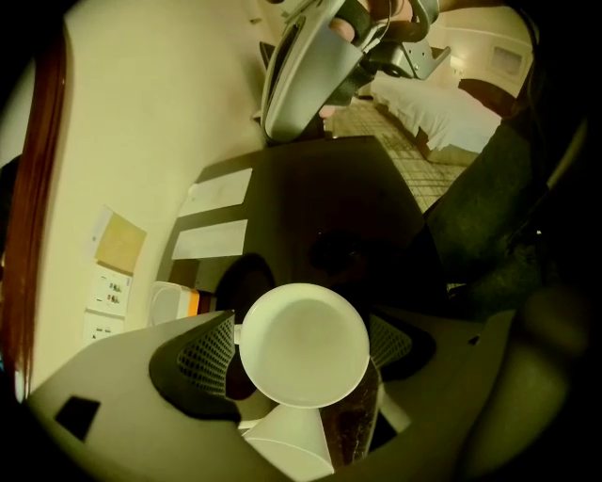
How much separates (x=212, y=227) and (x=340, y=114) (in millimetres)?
2827

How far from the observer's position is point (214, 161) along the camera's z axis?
46.8 centimetres

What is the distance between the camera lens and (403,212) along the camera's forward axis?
0.20 meters

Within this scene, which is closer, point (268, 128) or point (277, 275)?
point (268, 128)

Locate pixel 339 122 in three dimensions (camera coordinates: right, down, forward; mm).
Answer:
(603, -1754, 1779)

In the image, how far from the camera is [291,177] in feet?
0.93

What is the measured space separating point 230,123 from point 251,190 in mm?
574

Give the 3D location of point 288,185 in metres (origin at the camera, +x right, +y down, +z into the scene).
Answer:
(-0.023, -0.103, 0.273)

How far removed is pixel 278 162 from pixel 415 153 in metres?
1.86

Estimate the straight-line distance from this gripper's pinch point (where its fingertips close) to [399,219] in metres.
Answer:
0.19

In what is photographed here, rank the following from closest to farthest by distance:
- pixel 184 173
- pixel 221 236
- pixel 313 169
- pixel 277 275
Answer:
1. pixel 277 275
2. pixel 221 236
3. pixel 313 169
4. pixel 184 173

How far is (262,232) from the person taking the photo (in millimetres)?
234

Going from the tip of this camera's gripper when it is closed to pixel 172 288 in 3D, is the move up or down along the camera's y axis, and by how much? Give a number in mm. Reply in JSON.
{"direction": "down", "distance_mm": 26}

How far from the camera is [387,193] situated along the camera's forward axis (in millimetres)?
225

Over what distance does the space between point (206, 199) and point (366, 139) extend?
43.8 centimetres

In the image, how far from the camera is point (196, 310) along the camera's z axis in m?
0.18

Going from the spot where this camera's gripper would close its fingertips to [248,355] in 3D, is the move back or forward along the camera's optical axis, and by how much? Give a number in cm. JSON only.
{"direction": "back", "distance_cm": 2.1}

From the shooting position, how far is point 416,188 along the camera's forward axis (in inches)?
41.61

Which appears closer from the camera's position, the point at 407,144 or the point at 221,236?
the point at 221,236

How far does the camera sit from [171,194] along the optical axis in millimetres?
302

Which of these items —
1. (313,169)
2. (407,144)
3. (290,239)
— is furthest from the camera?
(407,144)

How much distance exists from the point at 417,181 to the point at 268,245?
1.57 m

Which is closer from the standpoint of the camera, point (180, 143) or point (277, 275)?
point (277, 275)

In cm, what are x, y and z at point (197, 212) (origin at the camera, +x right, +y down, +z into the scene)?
(-24.8, -6.1, 29.8)

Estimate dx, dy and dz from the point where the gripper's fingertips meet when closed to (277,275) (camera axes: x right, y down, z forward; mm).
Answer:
(-40, 1, 88)

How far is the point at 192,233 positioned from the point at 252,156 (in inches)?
10.14

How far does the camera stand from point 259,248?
22.3cm
